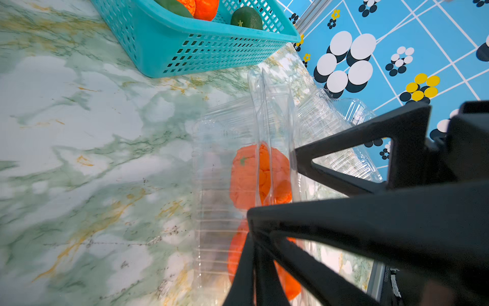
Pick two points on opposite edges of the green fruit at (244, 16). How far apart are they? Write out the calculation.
Real size ~ 6.2 cm
Endpoints: (233, 14), (261, 19)
Size in the image = sqrt((261 - 233)**2 + (19 - 14)**2) = 28 px
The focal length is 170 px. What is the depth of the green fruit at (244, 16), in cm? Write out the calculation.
Depth = focal length * real size / size in the image = 170 * 6.2 / 28 = 37.6 cm
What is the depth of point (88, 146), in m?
0.153
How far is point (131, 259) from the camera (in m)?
0.139
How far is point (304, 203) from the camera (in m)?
0.064
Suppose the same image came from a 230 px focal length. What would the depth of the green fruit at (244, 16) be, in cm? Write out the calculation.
Depth = focal length * real size / size in the image = 230 * 6.2 / 28 = 50.9 cm
